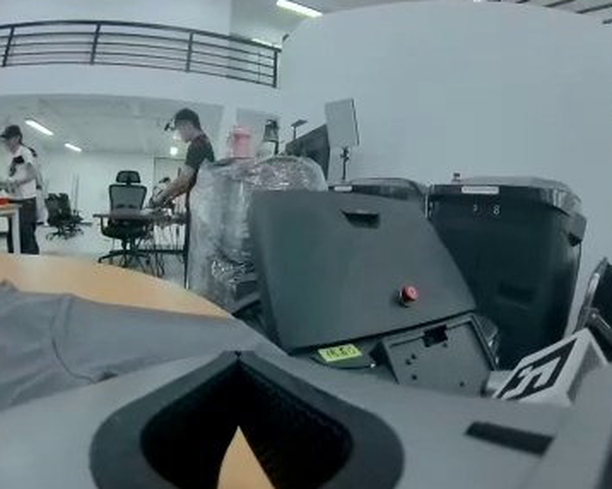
<question>What's the camera-distance offset of pixel [24, 231] beyond pixel [221, 255] in m? No need to be exact. Leave out the unit.</question>
<answer>0.8</answer>
<question>What's the camera-distance offset of pixel [274, 7] beyond pixel [33, 98] in m? No need to be exact. Leave out the unit.</question>
<answer>2.2</answer>
<question>What's the camera-distance offset of pixel [358, 96] beyond pixel [289, 161] in m? No need to be exact. Leave out the unit.</question>
<answer>1.5</answer>
